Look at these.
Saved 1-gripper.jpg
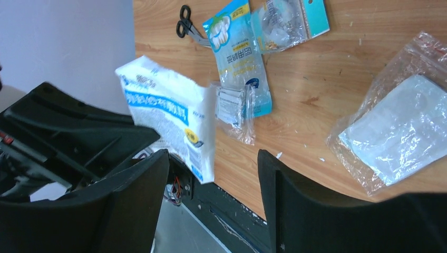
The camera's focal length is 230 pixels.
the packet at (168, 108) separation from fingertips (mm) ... 52
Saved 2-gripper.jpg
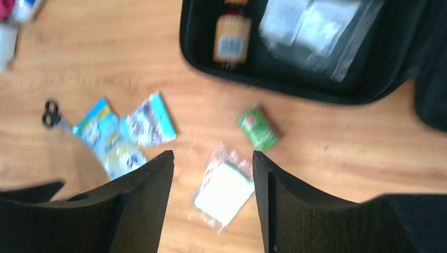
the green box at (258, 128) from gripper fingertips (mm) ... 173
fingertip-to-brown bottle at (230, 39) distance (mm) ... 178
